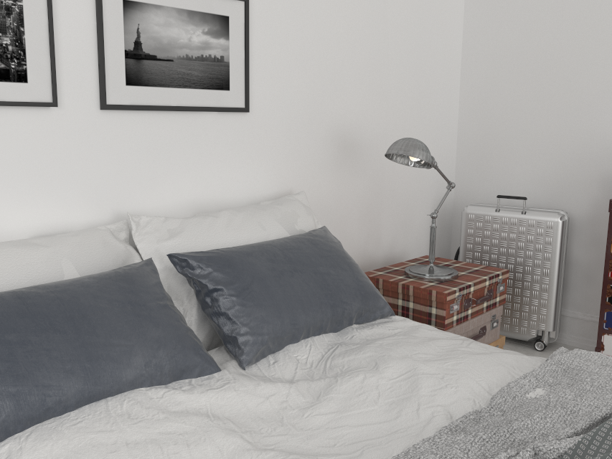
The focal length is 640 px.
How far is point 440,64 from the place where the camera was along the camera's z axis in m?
3.95

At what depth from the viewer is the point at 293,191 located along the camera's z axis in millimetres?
3111

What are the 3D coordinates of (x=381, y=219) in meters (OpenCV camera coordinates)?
(0.44, -0.06, 3.69)

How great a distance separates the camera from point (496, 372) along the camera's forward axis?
6.54 feet

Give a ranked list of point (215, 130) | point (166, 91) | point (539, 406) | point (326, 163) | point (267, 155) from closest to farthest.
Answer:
point (539, 406), point (166, 91), point (215, 130), point (267, 155), point (326, 163)

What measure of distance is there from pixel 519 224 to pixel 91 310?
8.79 ft

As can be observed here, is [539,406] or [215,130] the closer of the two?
[539,406]

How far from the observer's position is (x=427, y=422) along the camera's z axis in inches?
67.5

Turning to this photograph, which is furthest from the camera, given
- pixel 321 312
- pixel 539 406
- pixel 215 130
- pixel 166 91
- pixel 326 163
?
pixel 326 163

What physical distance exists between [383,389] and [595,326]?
237 cm

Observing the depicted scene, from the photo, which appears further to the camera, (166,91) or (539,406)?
(166,91)

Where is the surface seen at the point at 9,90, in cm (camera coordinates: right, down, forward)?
(-96, -45, 205)

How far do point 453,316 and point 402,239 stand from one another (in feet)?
3.14

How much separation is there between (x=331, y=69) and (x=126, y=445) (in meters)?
2.23

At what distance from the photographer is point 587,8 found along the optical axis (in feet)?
11.7

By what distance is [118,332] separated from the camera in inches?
69.2

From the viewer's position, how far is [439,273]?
3.15m

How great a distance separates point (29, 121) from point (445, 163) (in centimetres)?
273

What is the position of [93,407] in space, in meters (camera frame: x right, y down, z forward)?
(-0.54, 0.46, 1.63)

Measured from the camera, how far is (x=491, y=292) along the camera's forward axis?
3269mm

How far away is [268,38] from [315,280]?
119cm

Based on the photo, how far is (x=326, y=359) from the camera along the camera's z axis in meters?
2.14

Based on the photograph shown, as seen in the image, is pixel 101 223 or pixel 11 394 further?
pixel 101 223
